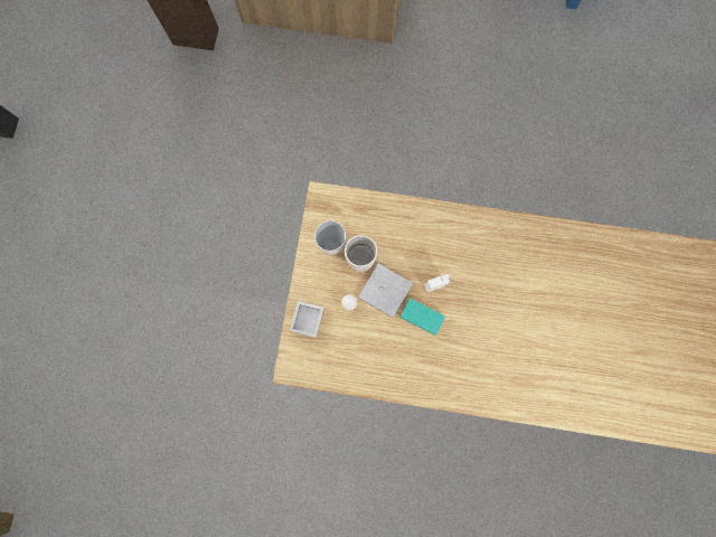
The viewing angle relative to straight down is 11 deg.
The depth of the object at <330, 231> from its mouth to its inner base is 99 mm.
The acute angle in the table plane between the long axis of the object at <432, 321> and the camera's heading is 63 deg.
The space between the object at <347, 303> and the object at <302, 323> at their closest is 44 mm.
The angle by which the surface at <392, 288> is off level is 0 deg.
